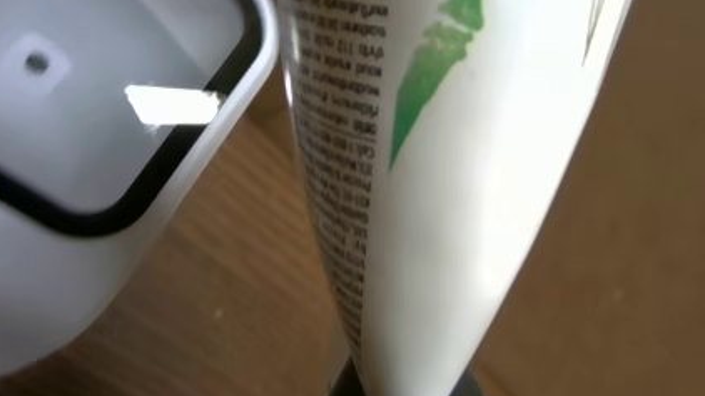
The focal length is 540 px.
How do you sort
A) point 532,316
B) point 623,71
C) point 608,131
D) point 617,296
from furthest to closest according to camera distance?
1. point 532,316
2. point 617,296
3. point 608,131
4. point 623,71

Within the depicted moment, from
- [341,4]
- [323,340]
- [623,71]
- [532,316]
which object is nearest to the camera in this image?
[341,4]

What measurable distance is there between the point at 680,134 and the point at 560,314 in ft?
0.519

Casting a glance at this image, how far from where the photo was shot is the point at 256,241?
0.253m

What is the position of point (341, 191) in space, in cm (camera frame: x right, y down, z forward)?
(-0.1, -0.1, 6.5)

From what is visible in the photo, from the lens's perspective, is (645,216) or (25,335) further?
(645,216)

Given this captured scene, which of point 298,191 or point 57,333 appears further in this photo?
point 298,191

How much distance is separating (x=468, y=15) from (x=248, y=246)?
20.8cm

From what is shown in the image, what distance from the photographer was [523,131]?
0.059 metres

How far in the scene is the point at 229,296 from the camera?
234 mm

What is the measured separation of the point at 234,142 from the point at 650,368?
31.3cm

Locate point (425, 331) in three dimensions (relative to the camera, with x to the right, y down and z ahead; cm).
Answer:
(0.9, 1.6, 6.7)

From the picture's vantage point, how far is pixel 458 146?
5.9 centimetres

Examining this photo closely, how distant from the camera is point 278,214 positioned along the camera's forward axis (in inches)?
10.54

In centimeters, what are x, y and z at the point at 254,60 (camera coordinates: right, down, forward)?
(-2.8, -4.0, 16.1)

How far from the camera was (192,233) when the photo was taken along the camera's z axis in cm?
23.0

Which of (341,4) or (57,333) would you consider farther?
(57,333)

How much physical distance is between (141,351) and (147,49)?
0.111 meters

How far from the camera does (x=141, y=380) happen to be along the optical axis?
7.81 inches

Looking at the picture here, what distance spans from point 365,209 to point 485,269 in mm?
17

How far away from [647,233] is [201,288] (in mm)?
227

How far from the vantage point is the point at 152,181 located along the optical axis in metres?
0.143

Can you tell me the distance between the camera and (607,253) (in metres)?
0.298
